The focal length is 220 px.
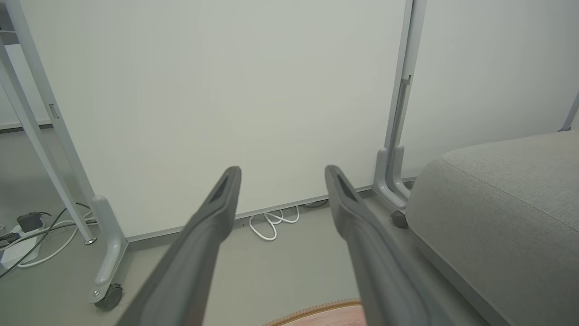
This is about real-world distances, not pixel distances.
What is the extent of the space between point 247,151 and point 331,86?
0.33 meters

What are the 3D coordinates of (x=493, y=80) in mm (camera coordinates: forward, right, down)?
(849, 816, -300)

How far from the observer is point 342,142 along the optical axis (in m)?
0.78

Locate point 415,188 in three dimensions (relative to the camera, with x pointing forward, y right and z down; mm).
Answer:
(620, 358, 92)

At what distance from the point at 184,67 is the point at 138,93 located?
134 millimetres

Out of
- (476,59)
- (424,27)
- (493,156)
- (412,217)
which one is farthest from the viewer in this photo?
(476,59)

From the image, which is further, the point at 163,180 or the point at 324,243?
the point at 324,243

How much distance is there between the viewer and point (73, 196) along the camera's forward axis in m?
0.77

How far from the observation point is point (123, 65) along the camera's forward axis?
0.51m

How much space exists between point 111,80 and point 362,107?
2.344 ft

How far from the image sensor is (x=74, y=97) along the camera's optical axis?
510 mm

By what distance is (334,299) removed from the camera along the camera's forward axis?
57.1cm

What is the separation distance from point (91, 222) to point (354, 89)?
1.12 meters

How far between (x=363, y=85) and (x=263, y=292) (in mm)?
691

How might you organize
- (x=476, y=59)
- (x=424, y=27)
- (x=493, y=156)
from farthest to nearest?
(x=476, y=59), (x=424, y=27), (x=493, y=156)

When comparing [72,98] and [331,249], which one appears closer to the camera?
[72,98]

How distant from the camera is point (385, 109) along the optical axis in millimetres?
778

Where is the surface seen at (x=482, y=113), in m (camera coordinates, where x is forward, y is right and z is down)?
(0.910, 0.818, -0.180)

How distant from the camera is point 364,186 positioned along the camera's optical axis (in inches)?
35.52

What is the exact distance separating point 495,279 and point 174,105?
81.6 cm

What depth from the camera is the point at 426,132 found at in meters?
0.88

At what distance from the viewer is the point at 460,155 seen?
54.3 centimetres

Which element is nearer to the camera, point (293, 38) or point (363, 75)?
point (293, 38)
